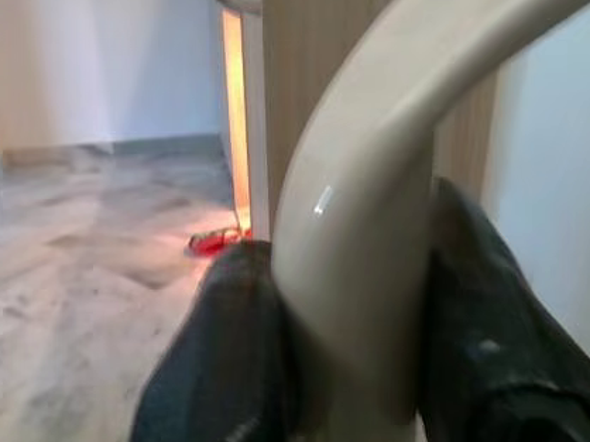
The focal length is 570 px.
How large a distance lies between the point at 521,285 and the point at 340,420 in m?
0.03

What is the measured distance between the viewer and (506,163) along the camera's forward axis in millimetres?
1033

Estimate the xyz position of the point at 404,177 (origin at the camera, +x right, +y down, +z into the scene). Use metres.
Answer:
(0.012, -0.005, 0.064)

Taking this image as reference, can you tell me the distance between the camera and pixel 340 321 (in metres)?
0.07

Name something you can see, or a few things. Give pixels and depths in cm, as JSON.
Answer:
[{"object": "dustpan handle", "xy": [373, 240], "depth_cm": 6.5}]

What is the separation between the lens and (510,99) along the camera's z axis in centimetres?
100.7

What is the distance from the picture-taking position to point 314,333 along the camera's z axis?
0.07 metres

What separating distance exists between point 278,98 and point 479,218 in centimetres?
91.0

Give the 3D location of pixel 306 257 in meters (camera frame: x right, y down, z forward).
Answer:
(0.001, 0.004, 0.068)

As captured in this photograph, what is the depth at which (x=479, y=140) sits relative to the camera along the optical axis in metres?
1.05

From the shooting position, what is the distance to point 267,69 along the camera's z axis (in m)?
0.95

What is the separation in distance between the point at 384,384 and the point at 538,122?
3.110ft

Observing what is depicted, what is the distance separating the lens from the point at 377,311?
69mm

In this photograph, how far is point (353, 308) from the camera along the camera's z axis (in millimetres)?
69
